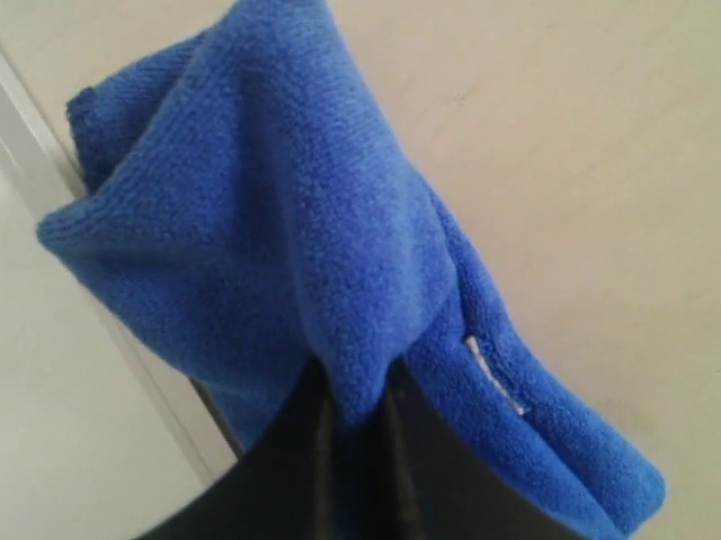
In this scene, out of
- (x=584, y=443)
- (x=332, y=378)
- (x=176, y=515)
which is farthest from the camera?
(x=584, y=443)

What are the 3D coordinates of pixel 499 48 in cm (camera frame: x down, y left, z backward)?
(-4.9, -3.4, -13.7)

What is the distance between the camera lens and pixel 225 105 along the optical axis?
113 millimetres

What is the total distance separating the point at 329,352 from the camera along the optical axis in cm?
10.9

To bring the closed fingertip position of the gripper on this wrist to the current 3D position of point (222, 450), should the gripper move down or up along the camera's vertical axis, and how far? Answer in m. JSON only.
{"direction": "down", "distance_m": 0.027}

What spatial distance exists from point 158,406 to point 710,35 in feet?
0.564

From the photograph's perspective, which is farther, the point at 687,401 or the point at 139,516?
the point at 139,516

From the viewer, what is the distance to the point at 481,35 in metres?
0.137

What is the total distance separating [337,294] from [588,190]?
0.071 metres

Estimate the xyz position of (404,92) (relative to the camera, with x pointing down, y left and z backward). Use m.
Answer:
(-0.040, -0.012, -0.142)

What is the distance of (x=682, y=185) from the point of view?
0.134m

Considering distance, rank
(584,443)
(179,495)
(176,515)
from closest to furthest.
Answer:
(176,515), (584,443), (179,495)

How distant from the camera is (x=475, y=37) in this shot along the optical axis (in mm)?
138

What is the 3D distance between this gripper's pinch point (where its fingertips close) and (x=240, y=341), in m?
0.029

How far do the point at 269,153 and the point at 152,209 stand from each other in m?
0.029

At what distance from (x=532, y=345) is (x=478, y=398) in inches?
0.99

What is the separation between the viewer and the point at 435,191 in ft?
0.467

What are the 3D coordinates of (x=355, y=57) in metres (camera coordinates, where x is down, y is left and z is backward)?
(-0.049, 0.001, -0.143)

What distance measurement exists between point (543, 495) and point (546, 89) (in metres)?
0.097

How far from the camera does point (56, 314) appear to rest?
16.4 centimetres

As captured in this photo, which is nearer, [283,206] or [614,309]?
[283,206]

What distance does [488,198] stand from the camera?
0.142 meters

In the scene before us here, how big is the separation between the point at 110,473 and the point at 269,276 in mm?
95

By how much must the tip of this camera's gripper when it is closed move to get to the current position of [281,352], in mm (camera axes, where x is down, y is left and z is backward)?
(-9, 17, -3)

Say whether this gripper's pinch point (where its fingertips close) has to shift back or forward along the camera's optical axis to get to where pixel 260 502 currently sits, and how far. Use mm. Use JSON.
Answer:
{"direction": "back", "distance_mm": 51}

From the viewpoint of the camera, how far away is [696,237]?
5.31 inches

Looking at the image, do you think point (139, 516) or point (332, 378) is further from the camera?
point (139, 516)
